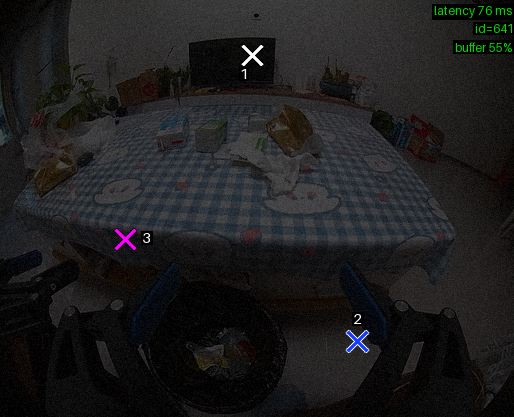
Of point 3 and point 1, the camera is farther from point 1.
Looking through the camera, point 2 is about 50.7 cm away.
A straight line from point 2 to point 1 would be 190.6 cm long.
